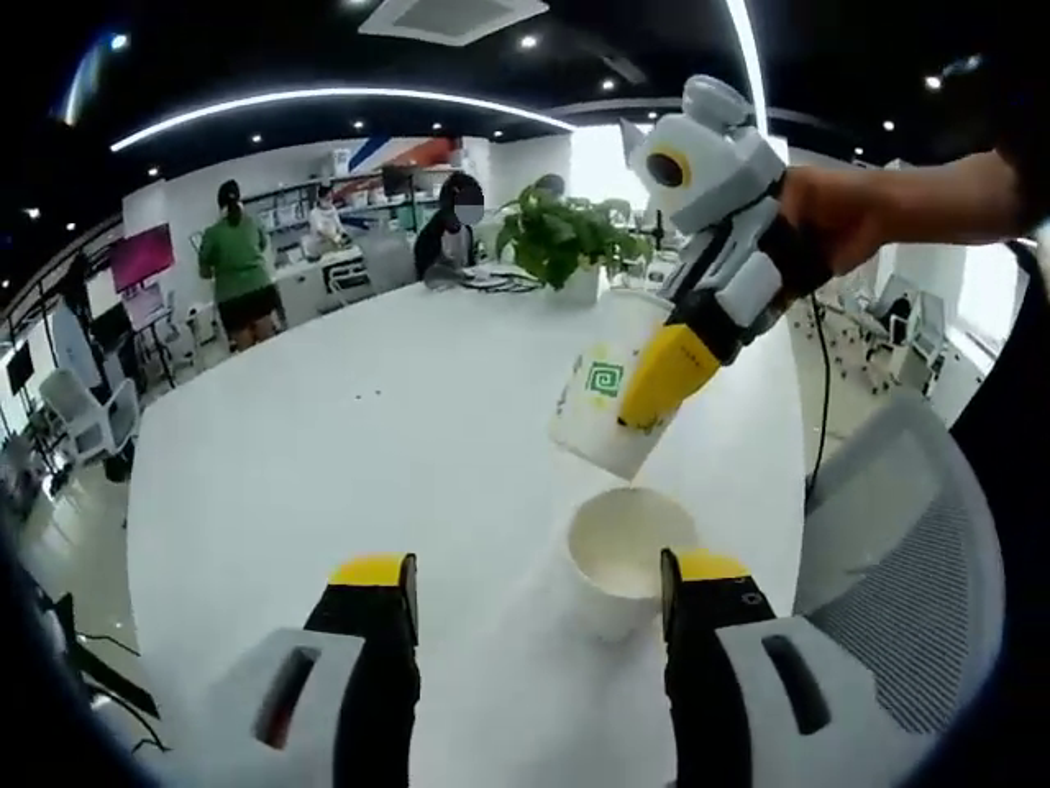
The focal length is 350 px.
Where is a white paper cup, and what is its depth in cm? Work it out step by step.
Pixel: (584, 427)
Opposite edges: (592, 464), (660, 300)
Size in pixels = sqrt((660 - 592)^2 + (464 - 300)^2) = 178 px
Physical size ≈ 8.5 cm
Depth = focal length * physical size / size in pixels = 350 * 8.5 / 178 = 16.7 cm
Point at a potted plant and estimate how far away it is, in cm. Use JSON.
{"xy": [563, 238], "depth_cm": 72.1}
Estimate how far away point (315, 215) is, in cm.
310.6
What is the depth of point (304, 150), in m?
3.240
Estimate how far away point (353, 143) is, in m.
3.901
